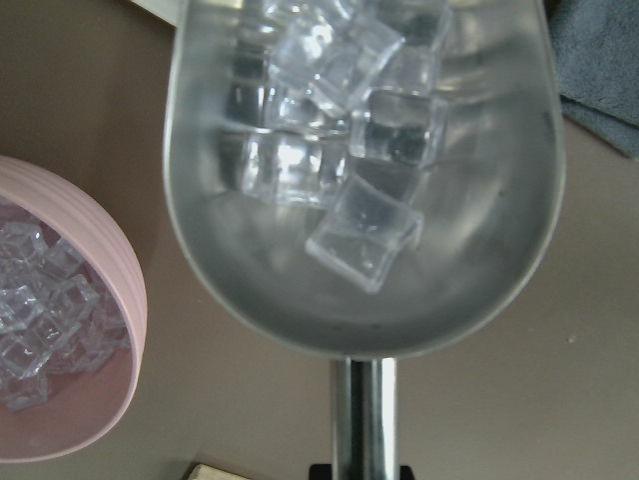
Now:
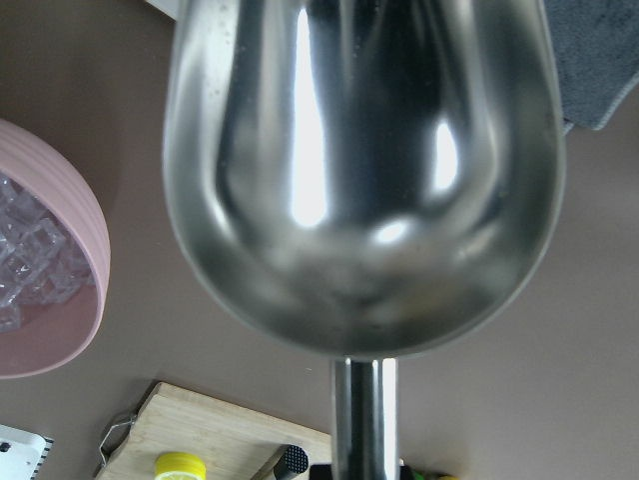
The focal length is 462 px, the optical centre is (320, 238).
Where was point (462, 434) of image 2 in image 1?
out of view
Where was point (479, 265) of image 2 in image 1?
moved
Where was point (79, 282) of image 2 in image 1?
[112, 346]
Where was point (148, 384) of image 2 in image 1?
[186, 466]
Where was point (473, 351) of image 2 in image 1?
[561, 418]
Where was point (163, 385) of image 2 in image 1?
[202, 468]
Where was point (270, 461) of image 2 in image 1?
out of view
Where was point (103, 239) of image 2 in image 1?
[140, 293]
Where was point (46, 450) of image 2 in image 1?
out of view
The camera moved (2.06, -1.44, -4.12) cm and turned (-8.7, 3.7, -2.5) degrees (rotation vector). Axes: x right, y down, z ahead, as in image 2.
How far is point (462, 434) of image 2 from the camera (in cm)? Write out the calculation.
Same point in image 1: out of view, so can't triangulate
Depth ~ 57.0 cm
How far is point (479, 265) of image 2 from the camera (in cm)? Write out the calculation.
Same point in image 1: it moved, so can't triangulate
Depth ~ 11.9 cm
